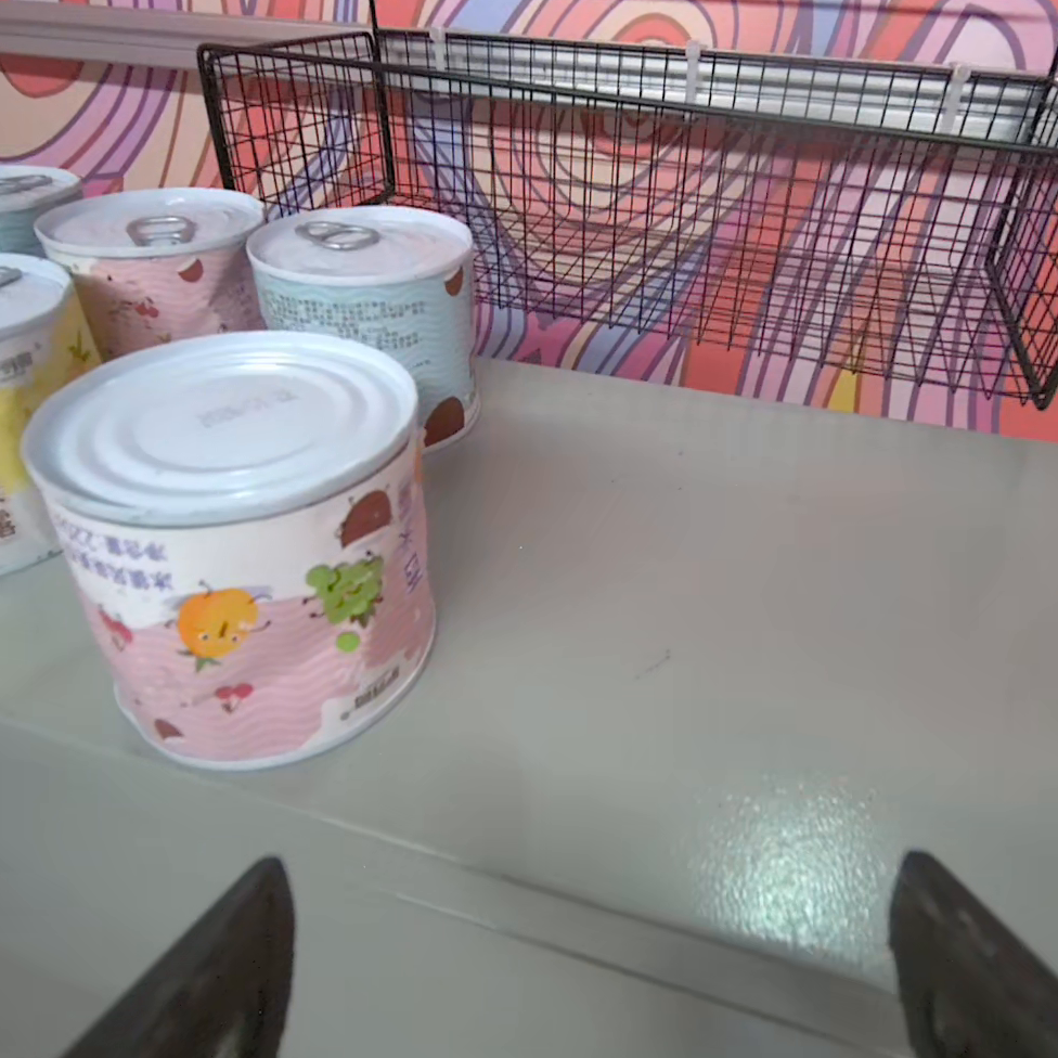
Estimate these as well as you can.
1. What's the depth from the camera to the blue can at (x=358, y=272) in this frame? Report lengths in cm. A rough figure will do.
Approximately 24 cm.
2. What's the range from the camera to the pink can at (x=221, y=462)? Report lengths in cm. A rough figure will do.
Approximately 14 cm.
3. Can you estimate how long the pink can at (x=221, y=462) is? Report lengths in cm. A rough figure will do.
Approximately 10 cm.
